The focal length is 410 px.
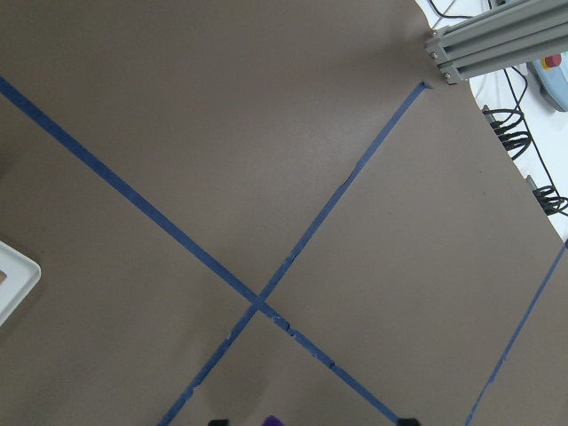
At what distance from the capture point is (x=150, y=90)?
0.373 m

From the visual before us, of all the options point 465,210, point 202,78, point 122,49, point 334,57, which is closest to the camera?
point 122,49

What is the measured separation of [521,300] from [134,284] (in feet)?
1.902

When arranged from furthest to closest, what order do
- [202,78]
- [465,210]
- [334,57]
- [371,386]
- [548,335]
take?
1. [548,335]
2. [465,210]
3. [371,386]
4. [334,57]
5. [202,78]

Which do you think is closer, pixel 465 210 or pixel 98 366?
pixel 98 366

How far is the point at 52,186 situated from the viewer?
34.1cm

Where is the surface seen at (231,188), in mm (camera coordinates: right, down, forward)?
(-53, -27, 413)

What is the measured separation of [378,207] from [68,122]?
34.1 cm

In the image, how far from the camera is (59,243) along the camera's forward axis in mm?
345

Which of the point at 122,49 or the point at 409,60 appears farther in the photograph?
the point at 409,60

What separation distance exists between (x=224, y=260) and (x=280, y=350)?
0.121 metres

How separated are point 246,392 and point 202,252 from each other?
0.157 metres

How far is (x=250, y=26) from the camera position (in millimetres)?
414

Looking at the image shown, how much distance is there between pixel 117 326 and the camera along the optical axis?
370mm

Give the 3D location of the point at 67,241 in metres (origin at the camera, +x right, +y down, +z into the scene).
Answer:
(-0.183, 0.022, 0.348)

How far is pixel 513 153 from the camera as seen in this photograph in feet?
2.290

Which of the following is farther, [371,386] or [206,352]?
[371,386]

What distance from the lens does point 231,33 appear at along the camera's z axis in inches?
15.96

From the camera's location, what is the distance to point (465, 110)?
1.852ft

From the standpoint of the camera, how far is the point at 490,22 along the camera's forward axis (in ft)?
1.455

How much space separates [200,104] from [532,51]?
35.6 centimetres

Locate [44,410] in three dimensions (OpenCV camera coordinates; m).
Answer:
(-0.202, 0.164, 0.346)

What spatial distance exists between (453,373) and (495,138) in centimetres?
34.1
